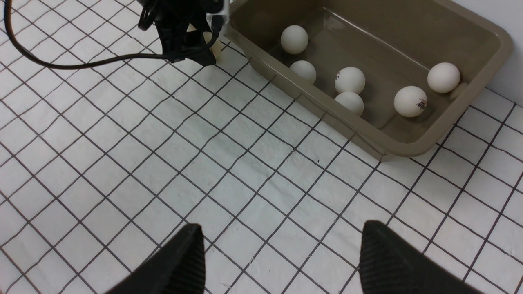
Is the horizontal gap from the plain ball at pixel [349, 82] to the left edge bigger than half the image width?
yes
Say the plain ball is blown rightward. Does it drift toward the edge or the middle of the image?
the edge
